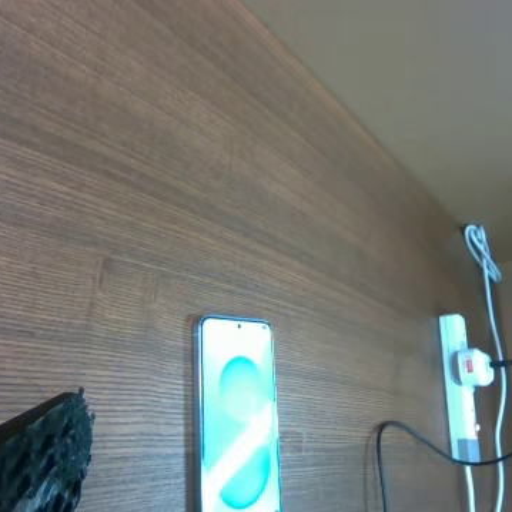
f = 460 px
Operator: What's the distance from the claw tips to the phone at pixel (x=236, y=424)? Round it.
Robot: Roughly 22 cm.
